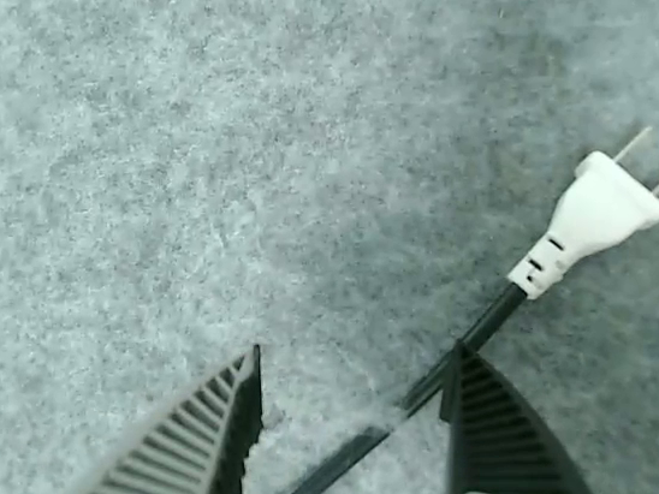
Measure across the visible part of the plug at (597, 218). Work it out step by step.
Real size ≈ 1.9 cm
Opposite edges: (574, 181), (614, 245)
Size in the image = √((614 - 574)² + (245 - 181)²) = 75 px
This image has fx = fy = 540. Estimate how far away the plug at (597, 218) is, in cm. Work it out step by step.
Distance = focal length · real size / size in the image = 540 · 1.9 / 75 = 13.7 cm
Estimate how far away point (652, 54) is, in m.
0.149
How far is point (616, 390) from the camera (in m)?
0.146
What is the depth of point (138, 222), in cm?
17.0
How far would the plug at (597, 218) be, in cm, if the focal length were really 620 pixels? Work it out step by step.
Distance = focal length · real size / size in the image = 620 · 1.9 / 75 = 15.7 cm
